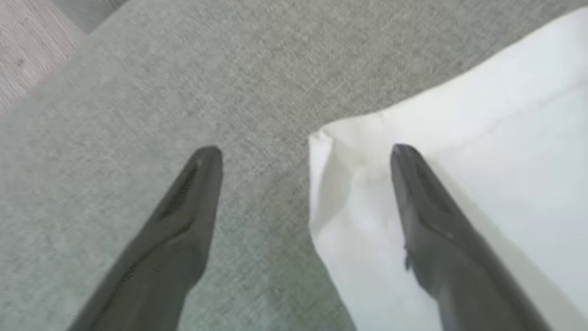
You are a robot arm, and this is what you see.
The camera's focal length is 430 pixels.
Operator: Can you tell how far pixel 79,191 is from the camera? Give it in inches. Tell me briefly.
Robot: Roughly 5.3 in.
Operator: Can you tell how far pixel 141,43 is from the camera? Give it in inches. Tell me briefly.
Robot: Roughly 5.8 in.
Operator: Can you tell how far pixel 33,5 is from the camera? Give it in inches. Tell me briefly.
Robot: Roughly 24.6 in.
